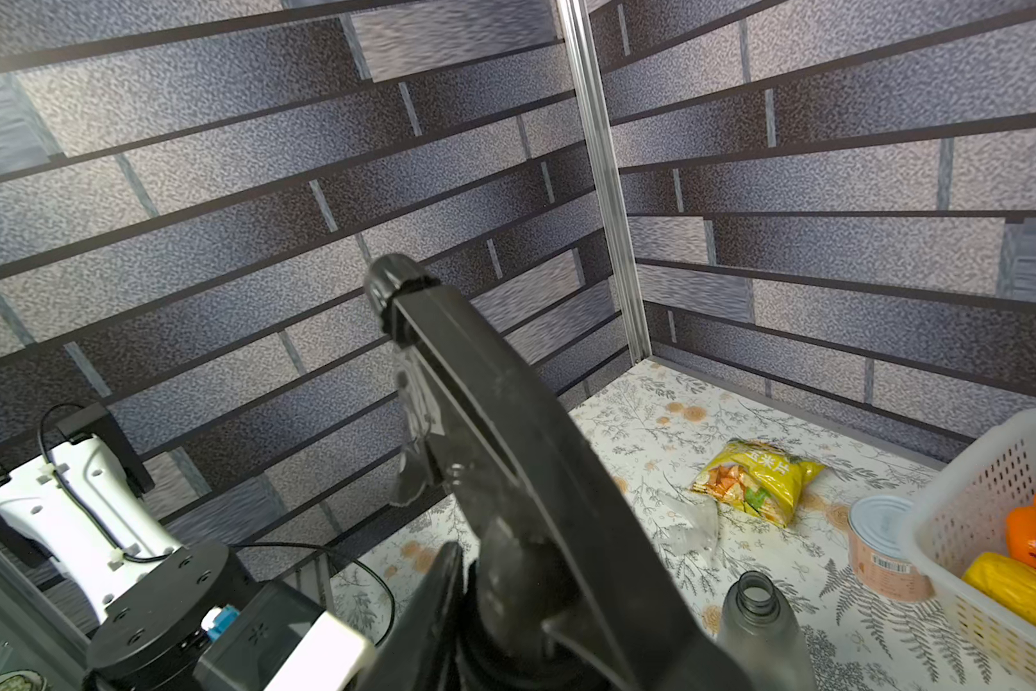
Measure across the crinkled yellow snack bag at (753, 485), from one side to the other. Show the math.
Real size ≈ 9.7 cm
Edge pixels: (743, 511), (770, 444)
Size in the image = √((770 − 743)² + (511 − 444)²) = 72 px
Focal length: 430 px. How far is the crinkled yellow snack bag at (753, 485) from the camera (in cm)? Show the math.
Distance = focal length × real size / size in the image = 430 × 9.7 / 72 = 57.9 cm
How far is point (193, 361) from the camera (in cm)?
58.0
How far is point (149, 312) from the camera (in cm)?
54.7
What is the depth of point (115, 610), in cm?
20.5
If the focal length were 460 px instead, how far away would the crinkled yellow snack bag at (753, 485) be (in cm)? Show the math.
Distance = focal length × real size / size in the image = 460 × 9.7 / 72 = 62.0 cm
